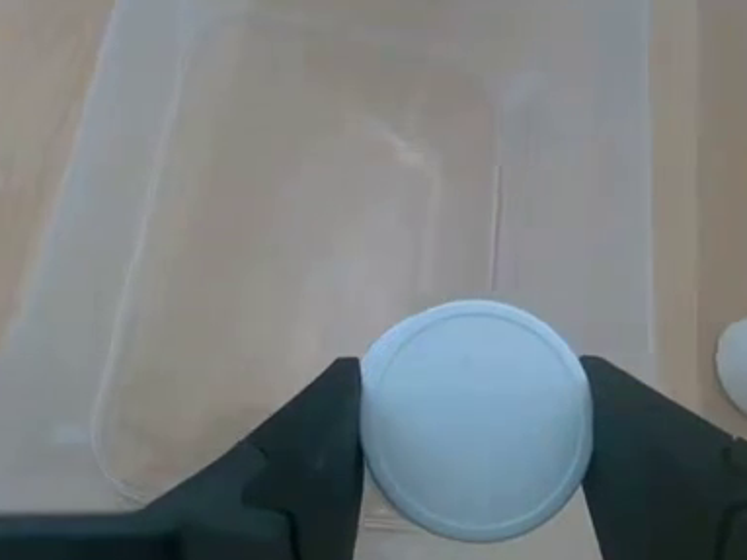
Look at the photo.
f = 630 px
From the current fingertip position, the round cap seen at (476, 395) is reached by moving 2 mm to the right, 9 mm up and 13 mm back.
